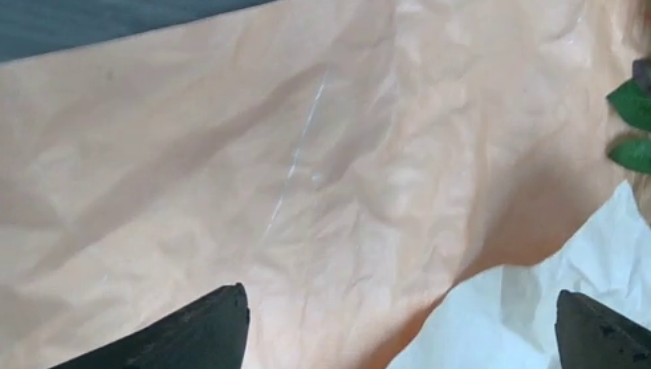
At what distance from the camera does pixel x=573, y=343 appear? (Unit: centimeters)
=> Its depth is about 12.0 cm.
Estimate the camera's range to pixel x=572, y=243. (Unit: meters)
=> Depth: 0.226 m.
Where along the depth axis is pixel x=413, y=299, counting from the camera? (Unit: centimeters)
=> Approximately 25.4 cm.
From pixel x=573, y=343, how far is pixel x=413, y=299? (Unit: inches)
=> roughly 5.4 in
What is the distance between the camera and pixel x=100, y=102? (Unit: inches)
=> About 8.2 in from the camera.
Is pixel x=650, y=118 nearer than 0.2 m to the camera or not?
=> No
